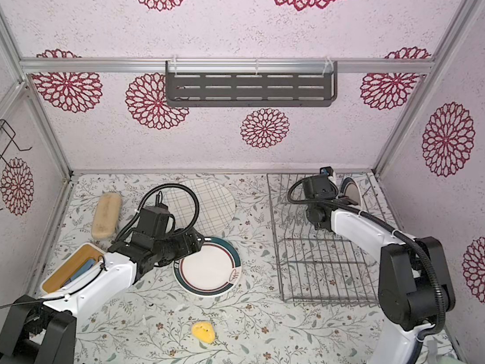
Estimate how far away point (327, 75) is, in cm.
94.7
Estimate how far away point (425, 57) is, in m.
0.947
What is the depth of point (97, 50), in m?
0.922
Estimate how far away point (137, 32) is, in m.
0.886
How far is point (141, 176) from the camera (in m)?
1.224
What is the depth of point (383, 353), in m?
0.611
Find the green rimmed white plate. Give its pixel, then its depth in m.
(204, 284), 0.936 m
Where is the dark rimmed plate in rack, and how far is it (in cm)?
(350, 186), 105.0 cm
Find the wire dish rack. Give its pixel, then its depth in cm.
(315, 266), 97.8 cm
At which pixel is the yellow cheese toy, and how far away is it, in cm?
(204, 330), 84.4 cm
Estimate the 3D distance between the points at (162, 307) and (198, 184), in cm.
46.4
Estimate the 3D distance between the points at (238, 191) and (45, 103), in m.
0.696
